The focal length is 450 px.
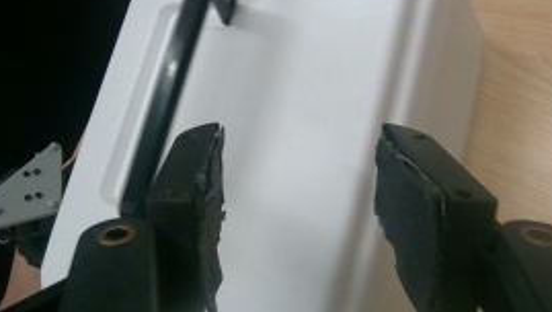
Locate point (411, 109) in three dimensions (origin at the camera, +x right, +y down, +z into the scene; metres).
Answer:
(0.050, -0.017, 0.165)

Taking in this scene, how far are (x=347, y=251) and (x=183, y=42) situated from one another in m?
0.102

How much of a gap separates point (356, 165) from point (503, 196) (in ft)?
0.452

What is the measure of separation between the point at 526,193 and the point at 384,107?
13.6 cm

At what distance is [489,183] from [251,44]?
16.0 centimetres

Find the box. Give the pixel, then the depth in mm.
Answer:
(321, 93), 177 mm

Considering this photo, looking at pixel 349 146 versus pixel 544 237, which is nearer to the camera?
pixel 544 237

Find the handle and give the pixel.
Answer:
(171,72)

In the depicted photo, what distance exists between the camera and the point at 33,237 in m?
0.327

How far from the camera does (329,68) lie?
0.580 ft

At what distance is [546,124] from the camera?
0.251 meters

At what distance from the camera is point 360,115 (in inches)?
6.49

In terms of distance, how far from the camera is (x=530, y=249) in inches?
2.66

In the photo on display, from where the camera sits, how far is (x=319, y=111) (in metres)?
0.175

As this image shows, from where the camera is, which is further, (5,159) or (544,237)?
(5,159)

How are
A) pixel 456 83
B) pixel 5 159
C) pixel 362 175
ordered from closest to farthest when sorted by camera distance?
pixel 362 175
pixel 456 83
pixel 5 159

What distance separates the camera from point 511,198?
0.253m

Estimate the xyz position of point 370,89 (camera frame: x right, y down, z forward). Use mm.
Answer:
(35, -25, 165)

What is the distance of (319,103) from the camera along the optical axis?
17.6 centimetres
